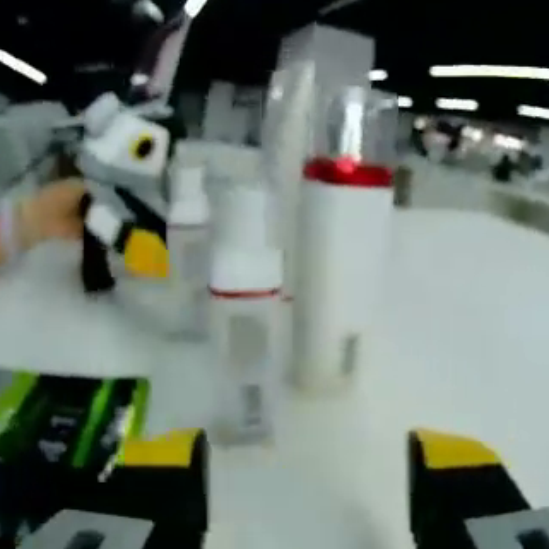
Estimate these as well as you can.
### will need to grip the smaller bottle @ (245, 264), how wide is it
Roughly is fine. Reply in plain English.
A grasp on the smaller bottle @ (245, 264) requires a jaw opening of about 27 millimeters.

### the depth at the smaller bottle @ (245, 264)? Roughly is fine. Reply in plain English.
The scene depth at the smaller bottle @ (245, 264) is 128 millimeters.

